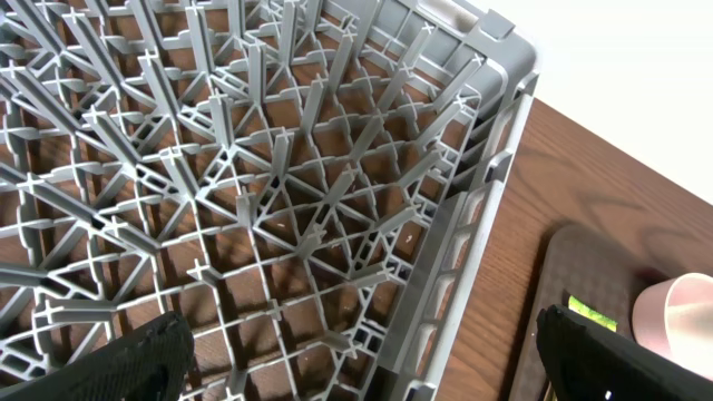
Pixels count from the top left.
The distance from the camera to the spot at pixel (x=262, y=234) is 30.7 centimeters.
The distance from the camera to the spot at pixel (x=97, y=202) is 27.6 centimeters.
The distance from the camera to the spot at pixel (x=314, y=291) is 30.4 centimeters.
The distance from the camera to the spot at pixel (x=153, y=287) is 28.0 centimeters.
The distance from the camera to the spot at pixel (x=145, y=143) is 29.7 centimeters.
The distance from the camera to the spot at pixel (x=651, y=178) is 47.3 centimeters.
